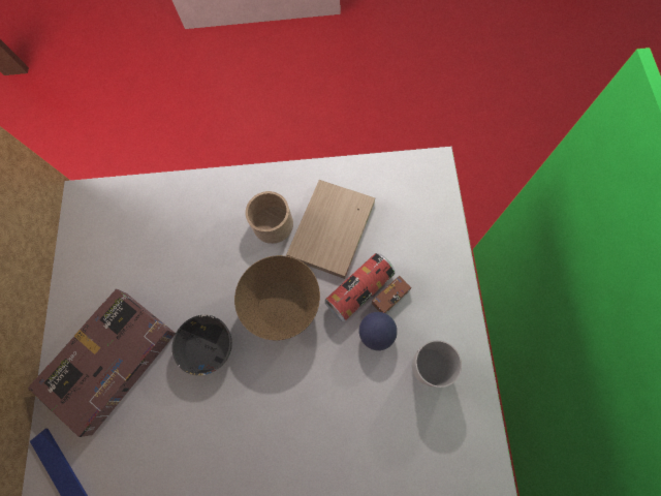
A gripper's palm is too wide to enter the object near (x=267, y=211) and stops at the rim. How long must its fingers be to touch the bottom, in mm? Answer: 63mm.
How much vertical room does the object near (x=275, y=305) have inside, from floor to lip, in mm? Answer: 70mm.
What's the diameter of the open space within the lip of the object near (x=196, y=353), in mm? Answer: 99mm.
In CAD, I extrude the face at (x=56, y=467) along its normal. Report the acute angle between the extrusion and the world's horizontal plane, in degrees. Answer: 90°.
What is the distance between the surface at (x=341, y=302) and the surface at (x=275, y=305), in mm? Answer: 132mm.
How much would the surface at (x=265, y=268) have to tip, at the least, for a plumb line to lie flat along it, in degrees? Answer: 19°.
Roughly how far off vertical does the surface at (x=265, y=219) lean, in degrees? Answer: 90°.
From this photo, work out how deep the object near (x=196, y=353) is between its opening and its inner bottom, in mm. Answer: 35mm.
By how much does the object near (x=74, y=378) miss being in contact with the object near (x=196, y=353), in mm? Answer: 16mm.
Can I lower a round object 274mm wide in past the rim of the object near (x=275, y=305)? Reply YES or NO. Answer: NO.
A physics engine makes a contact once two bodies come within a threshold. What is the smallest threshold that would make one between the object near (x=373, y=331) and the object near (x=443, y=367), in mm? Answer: 40mm.
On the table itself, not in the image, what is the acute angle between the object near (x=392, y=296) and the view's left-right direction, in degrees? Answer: 42°.
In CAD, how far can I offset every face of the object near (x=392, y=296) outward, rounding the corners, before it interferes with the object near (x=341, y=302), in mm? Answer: 6mm.
